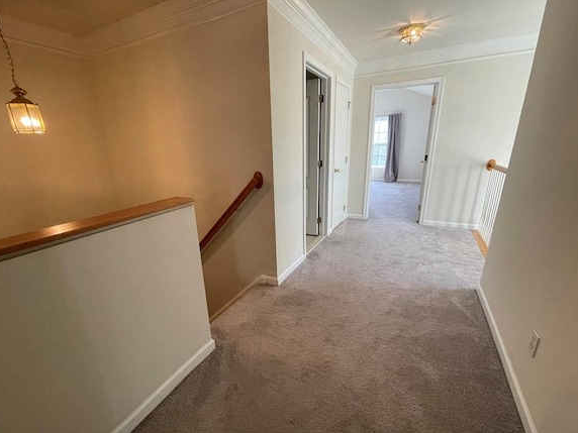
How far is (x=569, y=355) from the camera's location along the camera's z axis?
936mm

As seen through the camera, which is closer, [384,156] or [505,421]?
[505,421]

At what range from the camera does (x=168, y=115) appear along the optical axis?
2323 millimetres

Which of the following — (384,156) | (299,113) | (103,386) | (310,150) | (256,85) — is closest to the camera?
(103,386)

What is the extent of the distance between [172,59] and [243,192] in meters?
1.31

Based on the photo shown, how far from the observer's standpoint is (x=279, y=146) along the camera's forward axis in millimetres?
2072

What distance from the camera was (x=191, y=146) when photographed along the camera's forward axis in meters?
2.30

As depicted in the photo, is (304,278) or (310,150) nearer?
(304,278)

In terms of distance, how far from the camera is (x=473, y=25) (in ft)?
8.80

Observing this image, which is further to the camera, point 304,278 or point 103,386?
point 304,278

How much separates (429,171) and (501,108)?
40.3 inches

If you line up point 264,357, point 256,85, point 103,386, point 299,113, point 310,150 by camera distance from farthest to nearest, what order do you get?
point 310,150, point 299,113, point 256,85, point 264,357, point 103,386

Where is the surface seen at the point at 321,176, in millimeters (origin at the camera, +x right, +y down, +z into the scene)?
(414, -514, 3288)

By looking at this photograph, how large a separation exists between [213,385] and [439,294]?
1.90 m

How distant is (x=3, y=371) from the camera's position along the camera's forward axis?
2.43 feet

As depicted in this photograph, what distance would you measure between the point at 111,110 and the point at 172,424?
2946 millimetres

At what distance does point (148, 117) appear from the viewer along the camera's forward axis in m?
2.45

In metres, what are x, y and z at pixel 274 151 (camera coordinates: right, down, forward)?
(-0.12, -0.51, 2.01)

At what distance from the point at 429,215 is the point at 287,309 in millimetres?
2975

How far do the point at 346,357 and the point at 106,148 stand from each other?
328 cm

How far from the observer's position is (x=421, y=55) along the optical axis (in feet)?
11.3

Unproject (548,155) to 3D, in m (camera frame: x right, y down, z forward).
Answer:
(1.29, -0.30, 1.32)

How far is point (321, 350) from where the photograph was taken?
1579 mm
